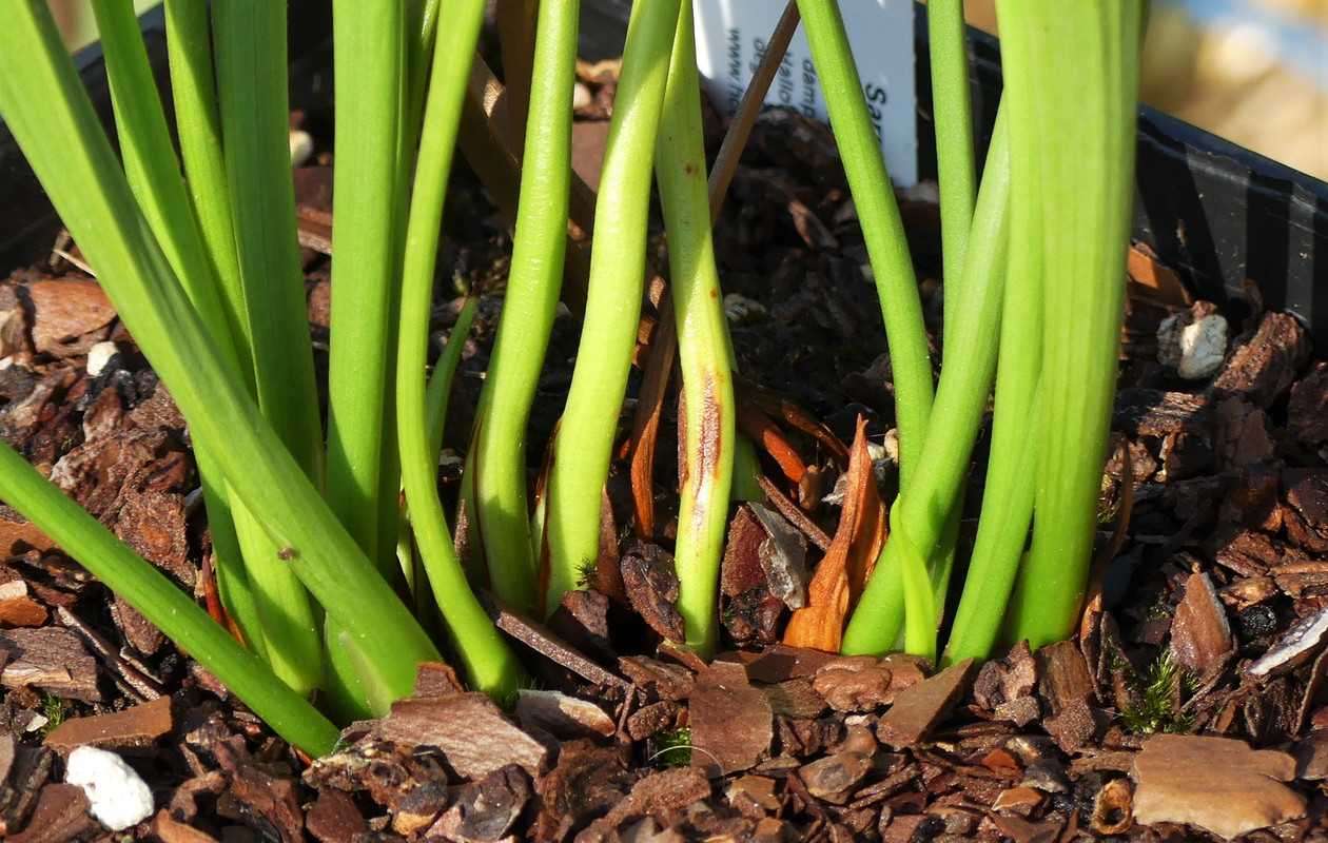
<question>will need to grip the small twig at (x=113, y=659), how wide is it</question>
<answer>0.2 cm</answer>
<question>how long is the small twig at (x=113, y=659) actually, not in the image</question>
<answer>1.4 cm</answer>
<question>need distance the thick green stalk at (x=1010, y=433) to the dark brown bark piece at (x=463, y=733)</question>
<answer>6.0 cm</answer>
